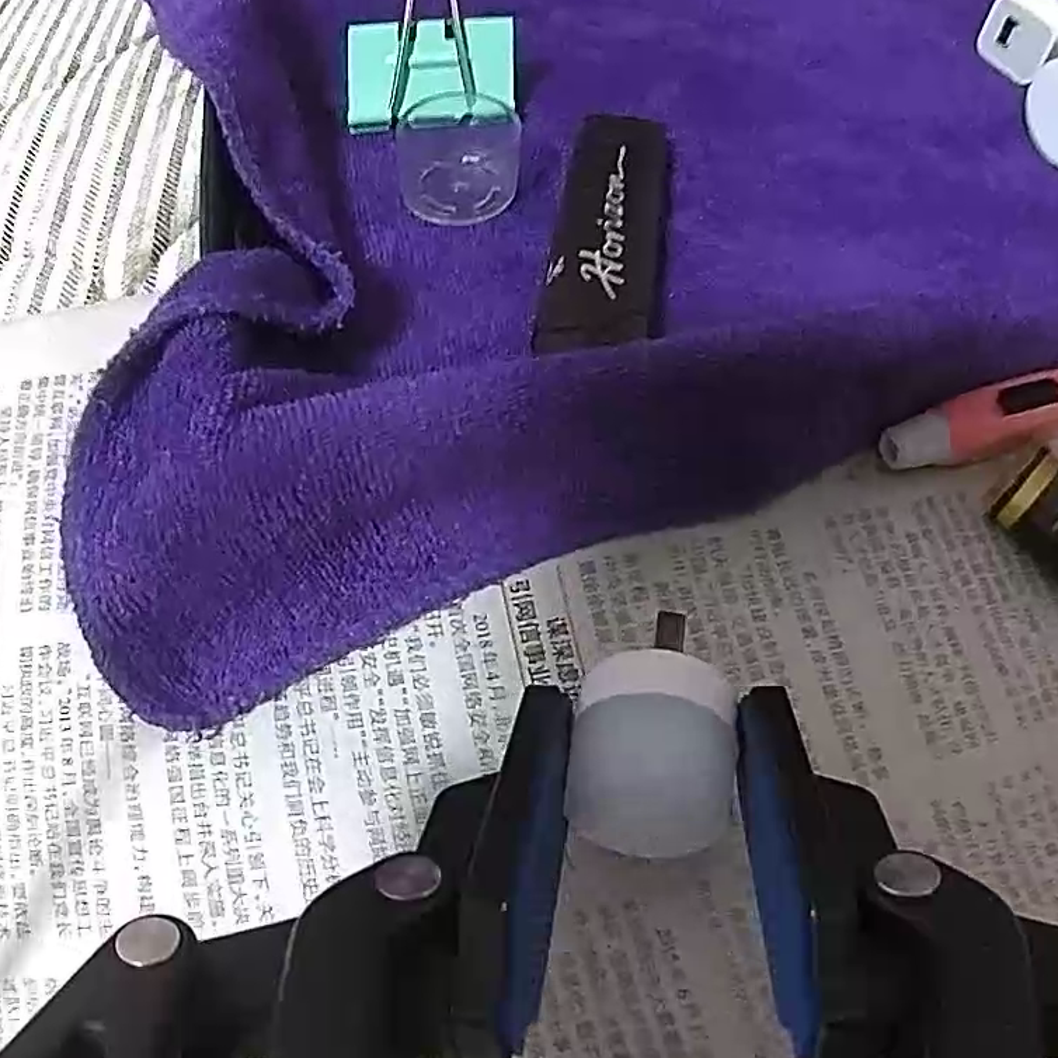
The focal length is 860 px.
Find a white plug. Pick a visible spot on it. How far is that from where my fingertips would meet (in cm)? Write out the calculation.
Where the fingertips would meet: at (650, 718), depth ≈ 13.1 cm
White plug: at (650, 755), depth ≈ 10.7 cm
Ahead = object depth - fingertip depth = 10.7 - 13.1 = -2.4 cm
Right of the fingertips ≈ 0.0 cm
Down from the fingertips ≈ -0.1 cm
Distance = sqrt(ahead^2 + right^2 + down^2) = sqrt((-2.4)^2 + 0.0^2 + (-0.1)^2) = 2.4 cm
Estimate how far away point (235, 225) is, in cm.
13.8
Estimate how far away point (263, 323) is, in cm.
12.7
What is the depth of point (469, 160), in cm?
18.9
